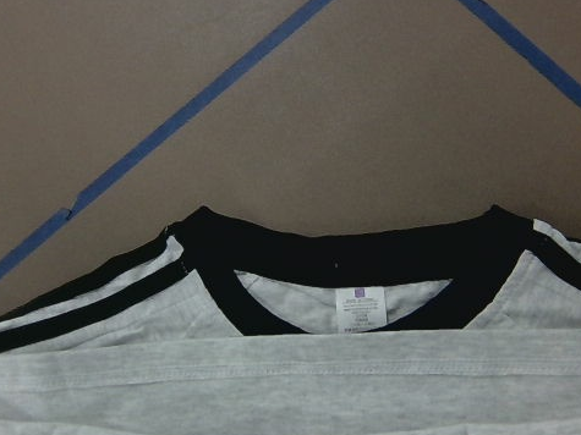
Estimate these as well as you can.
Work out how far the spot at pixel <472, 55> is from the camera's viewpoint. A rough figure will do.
About 32 cm from the camera.
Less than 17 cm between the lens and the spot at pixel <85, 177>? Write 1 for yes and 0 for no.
0
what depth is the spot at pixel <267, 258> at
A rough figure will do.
The spot at pixel <267, 258> sits about 32 cm away.
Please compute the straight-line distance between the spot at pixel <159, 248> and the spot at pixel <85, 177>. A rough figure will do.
Roughly 7 cm in a straight line.
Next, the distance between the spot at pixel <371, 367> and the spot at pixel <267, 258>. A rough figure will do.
Roughly 8 cm in a straight line.
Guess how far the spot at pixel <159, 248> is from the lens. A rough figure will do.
Approximately 33 cm.
